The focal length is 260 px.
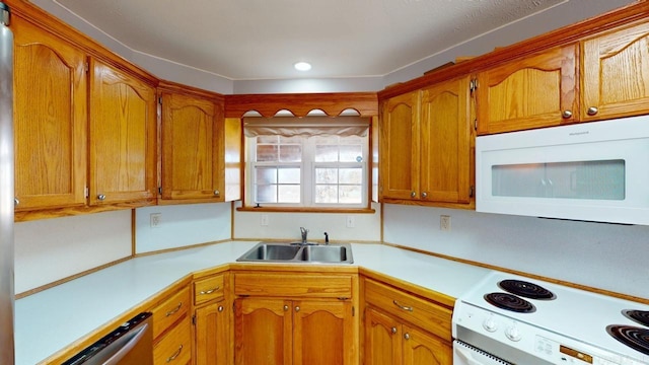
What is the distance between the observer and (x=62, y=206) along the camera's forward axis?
1143mm

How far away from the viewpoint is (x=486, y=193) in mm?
1390

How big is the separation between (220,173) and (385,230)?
1466 millimetres

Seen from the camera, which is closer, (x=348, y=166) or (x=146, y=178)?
(x=146, y=178)

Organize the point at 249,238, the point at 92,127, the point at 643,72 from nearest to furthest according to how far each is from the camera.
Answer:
1. the point at 643,72
2. the point at 92,127
3. the point at 249,238

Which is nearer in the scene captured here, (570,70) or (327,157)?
(570,70)

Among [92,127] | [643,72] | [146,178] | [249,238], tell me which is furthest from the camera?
[249,238]

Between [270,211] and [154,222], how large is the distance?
2.98ft

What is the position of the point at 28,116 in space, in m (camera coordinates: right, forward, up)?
(-1.14, 1.01, 0.26)

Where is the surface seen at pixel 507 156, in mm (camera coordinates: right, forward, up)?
(913, 1309, 129)

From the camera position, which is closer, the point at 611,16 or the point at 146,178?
the point at 611,16

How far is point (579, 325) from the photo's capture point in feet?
3.45

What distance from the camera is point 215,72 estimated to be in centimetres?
229

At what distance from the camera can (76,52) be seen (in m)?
1.19

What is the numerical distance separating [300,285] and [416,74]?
5.97 feet

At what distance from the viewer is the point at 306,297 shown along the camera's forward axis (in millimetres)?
1760

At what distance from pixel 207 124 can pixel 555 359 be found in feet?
7.56

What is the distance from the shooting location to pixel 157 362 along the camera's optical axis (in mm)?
1302

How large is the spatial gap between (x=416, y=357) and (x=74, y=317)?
165 cm

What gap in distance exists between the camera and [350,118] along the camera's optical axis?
91.5 inches

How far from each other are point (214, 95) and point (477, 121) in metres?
1.83

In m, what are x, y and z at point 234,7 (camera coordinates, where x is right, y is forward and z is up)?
(-0.49, 1.43, 0.95)

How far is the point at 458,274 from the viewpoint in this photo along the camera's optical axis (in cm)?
162
